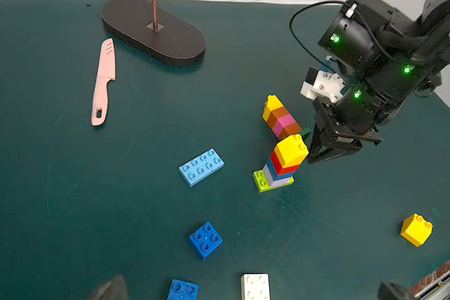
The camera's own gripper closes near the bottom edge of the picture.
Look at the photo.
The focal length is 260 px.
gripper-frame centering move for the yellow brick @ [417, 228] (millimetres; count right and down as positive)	(268, 212)
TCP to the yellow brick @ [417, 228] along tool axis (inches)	10.4
